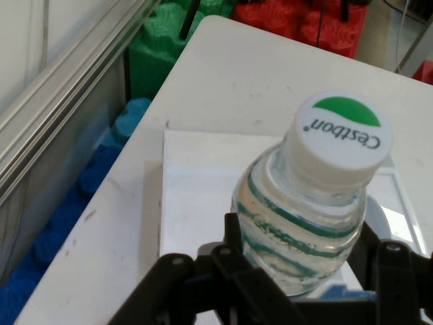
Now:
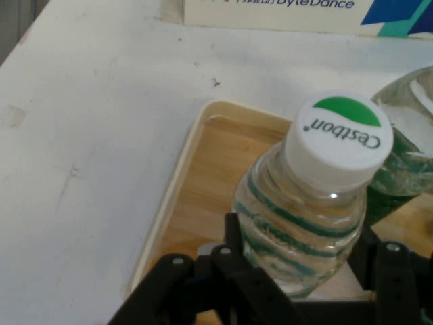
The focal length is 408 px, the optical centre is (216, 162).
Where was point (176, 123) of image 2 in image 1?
out of view
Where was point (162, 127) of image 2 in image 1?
out of view
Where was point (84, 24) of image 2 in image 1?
[65, 315]
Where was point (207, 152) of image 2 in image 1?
out of view
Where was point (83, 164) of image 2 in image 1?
out of view
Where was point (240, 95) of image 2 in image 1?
out of view
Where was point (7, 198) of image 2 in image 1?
out of view
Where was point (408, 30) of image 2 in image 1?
hidden
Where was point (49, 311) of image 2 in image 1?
out of view
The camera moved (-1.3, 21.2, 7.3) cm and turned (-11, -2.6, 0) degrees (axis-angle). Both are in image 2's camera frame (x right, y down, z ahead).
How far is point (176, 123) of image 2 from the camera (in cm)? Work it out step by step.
Same point in image 1: out of view, so can't triangulate
Depth by eye ≈ 36.7 cm
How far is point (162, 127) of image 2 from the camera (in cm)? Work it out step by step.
Same point in image 1: out of view, so can't triangulate
Depth by eye ≈ 36.4 cm
